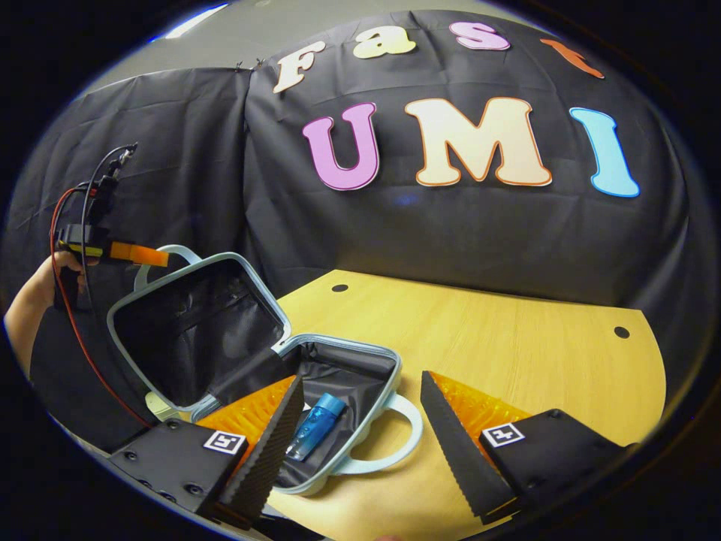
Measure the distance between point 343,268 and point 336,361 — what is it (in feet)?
1.708

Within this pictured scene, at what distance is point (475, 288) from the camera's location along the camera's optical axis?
0.679 metres

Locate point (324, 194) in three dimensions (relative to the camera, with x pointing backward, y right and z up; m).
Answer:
(-0.794, -0.126, 0.301)

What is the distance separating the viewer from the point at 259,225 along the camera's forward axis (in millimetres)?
982

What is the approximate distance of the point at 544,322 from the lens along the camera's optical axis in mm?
473

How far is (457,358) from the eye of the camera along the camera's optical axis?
428 millimetres

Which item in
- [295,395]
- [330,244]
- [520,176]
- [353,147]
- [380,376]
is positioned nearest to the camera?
[295,395]

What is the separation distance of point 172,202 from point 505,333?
117.8 cm

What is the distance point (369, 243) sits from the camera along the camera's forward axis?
788 mm

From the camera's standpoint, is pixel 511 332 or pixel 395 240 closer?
pixel 511 332

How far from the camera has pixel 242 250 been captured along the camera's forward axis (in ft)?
3.168

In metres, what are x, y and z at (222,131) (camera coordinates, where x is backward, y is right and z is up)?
(-0.733, -0.577, 0.673)

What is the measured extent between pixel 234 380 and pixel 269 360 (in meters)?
0.080

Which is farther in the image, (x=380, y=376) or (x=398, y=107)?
(x=398, y=107)

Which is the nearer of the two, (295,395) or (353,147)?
(295,395)

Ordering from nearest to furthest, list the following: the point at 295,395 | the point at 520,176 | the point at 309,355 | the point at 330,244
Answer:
the point at 295,395, the point at 309,355, the point at 520,176, the point at 330,244

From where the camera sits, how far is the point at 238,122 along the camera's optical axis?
76.4 cm

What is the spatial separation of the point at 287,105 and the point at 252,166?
33.7 cm

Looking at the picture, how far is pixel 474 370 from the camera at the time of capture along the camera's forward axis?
387mm

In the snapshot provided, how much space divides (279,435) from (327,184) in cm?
80.1

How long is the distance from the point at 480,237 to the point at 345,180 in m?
0.457

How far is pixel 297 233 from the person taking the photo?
92.1 cm

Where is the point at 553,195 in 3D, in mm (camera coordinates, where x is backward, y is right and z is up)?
(-473, 529, 237)
